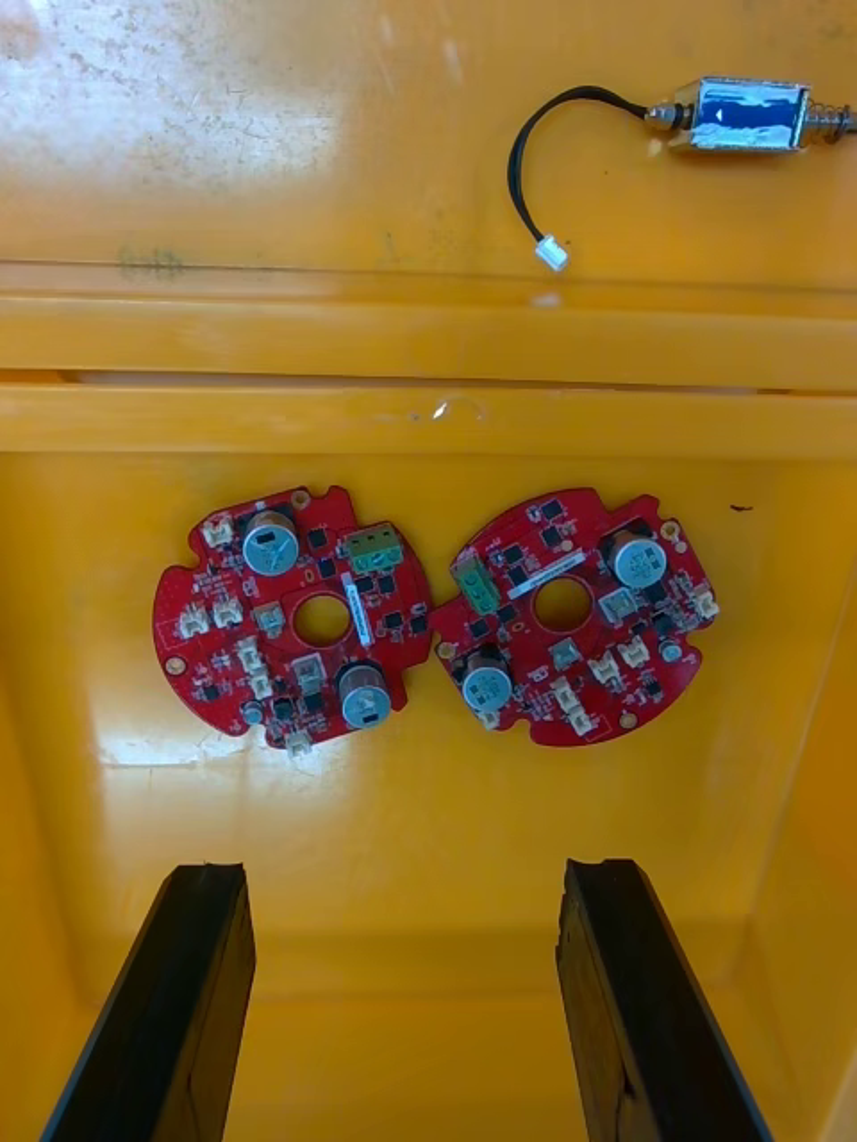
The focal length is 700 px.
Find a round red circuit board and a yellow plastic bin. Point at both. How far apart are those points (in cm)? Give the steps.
Round red circuit board: pixel (643, 584), depth ≈ 21.6 cm
Yellow plastic bin: pixel (215, 252), depth ≈ 19.7 cm
Gap in the image plane ≈ 15.8 cm
Depth gap = 21.6 - 19.7 = 1.9 cm
Total distance = sqrt(gap in the image plane^2 + depth gap^2) = sqrt(15.8^2 + 1.9^2) = 15.9 cm
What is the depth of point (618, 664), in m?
0.239
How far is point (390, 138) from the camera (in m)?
0.188
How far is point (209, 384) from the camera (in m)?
0.149
